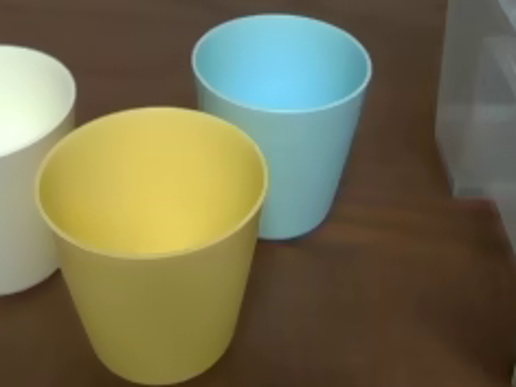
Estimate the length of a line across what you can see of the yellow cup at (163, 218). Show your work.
True size ≈ 10.0 cm
Edge pixels: (126, 113), (214, 362)
Size in the image = sqrt((214 - 126)^2 + (362 - 113)^2) = 264 px
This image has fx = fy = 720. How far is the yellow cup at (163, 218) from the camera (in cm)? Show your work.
Depth = focal length * true size / size in the image = 720 * 10.0 / 264 = 27.3 cm
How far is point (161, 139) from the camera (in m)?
0.272
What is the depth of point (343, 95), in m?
0.322
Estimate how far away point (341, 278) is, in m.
0.317
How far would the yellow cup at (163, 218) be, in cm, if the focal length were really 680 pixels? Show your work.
Depth = focal length * true size / size in the image = 680 * 10.0 / 264 = 25.8 cm
